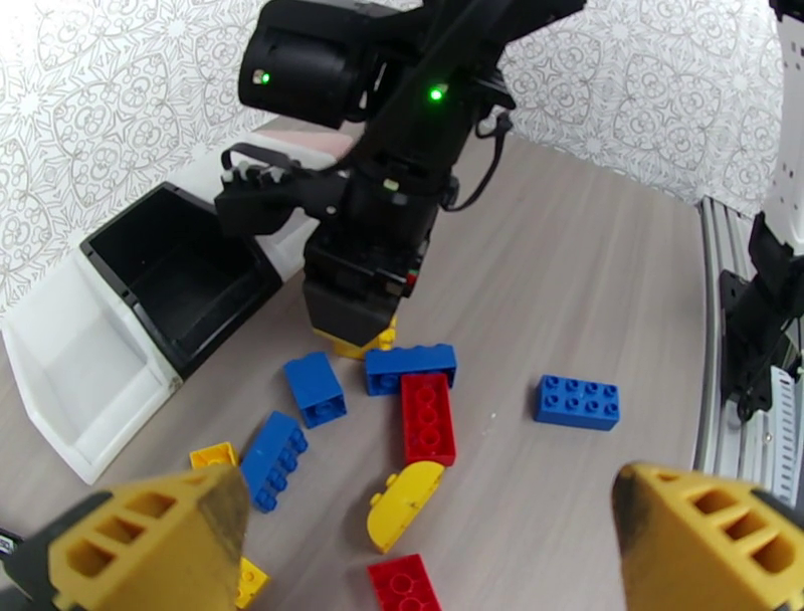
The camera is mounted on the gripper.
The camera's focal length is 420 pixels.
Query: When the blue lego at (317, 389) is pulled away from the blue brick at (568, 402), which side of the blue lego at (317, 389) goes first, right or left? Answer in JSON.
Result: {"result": "left"}
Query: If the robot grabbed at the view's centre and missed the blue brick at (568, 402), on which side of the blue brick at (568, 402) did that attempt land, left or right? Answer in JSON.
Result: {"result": "left"}
